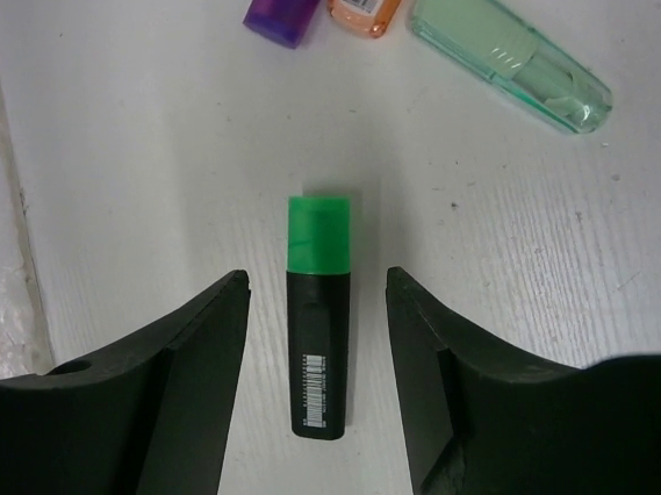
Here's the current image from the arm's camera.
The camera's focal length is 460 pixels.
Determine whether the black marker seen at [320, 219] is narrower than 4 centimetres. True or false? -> true
